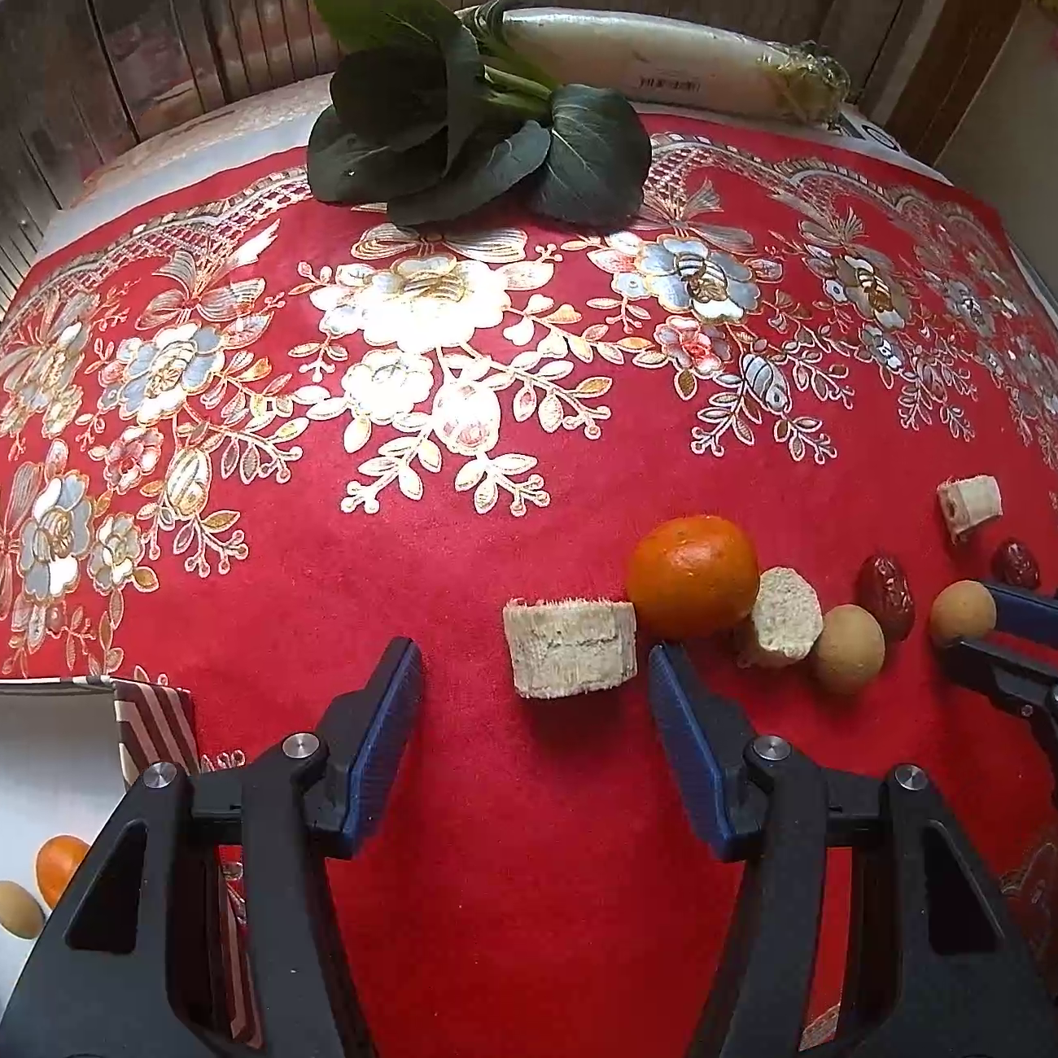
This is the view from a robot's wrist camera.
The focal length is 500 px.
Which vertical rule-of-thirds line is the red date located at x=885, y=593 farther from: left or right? Left
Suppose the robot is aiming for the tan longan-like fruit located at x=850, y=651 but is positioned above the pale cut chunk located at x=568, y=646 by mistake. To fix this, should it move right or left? Right
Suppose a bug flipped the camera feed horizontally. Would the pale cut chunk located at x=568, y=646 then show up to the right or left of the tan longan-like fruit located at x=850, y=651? Right
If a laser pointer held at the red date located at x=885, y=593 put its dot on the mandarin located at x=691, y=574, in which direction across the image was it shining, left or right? Left
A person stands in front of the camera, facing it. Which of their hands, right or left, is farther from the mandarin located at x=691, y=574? Right
